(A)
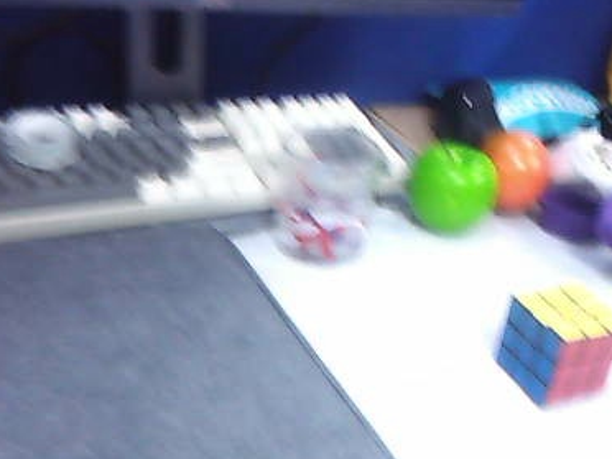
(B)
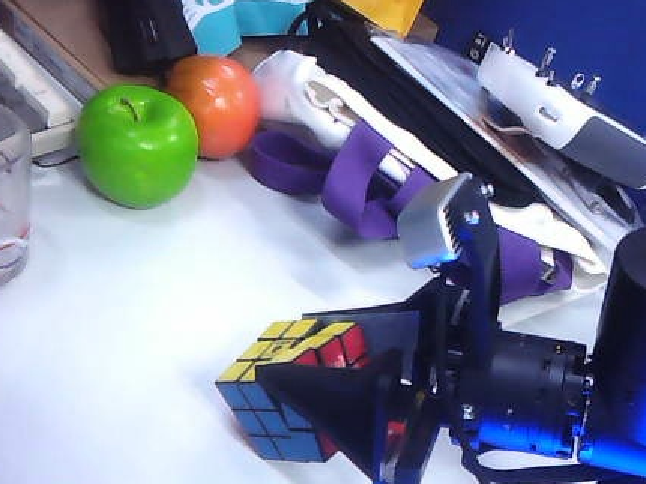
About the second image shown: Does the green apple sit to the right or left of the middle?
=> Left
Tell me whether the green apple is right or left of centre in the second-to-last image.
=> Right
